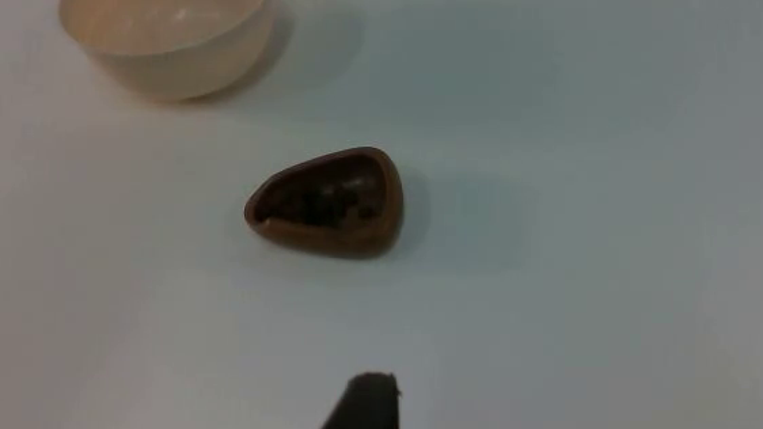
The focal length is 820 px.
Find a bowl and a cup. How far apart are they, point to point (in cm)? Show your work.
Bowl: pixel (170, 11), depth ~ 62.6 cm
Cup: pixel (327, 204), depth ~ 49.8 cm
Offset across the image ~ 19.7 cm
Depth offset = 62.6 - 49.8 = 12.8 cm
Distance = sqrt(offset across the image**2 + depth offset**2) = sqrt(19.7**2 + 12.8**2) = 23.5 cm
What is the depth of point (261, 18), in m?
0.548
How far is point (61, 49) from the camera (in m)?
0.637
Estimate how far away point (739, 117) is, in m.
0.536
